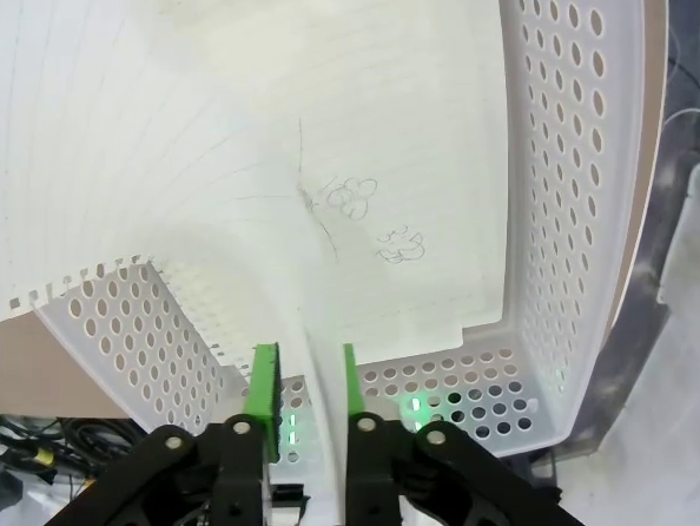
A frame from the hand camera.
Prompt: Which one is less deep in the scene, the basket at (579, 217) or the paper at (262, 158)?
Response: the basket

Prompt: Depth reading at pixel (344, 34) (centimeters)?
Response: about 14.2 cm

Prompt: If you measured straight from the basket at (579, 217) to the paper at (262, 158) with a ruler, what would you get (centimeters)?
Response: about 12.6 cm

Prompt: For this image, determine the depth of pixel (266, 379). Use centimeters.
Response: about 12.5 cm

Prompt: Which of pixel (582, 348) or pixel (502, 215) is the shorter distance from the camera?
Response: pixel (582, 348)

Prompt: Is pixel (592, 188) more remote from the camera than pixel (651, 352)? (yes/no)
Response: no

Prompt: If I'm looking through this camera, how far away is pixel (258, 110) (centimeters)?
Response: about 15.9 cm

